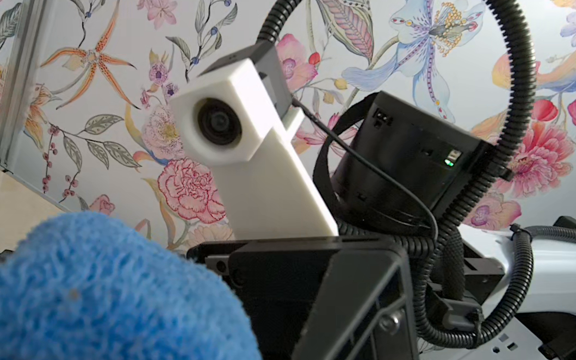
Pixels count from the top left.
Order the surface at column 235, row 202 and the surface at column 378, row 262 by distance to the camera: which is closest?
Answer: surface at column 378, row 262
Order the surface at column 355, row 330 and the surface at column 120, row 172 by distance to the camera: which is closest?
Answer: surface at column 355, row 330
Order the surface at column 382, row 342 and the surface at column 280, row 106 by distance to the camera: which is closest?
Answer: surface at column 382, row 342
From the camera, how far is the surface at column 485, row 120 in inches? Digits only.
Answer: 26.3
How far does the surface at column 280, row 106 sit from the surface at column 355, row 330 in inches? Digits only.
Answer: 3.1
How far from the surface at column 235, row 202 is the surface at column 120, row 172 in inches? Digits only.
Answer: 25.4
